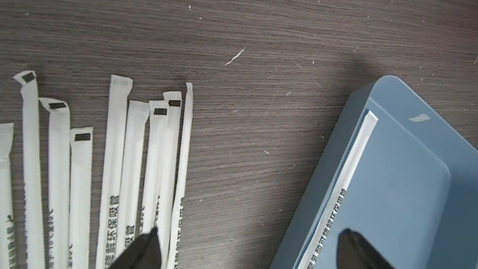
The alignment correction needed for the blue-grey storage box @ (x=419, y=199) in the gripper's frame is 19.3 cm right and 13.0 cm down.
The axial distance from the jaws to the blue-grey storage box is 14.8 cm.
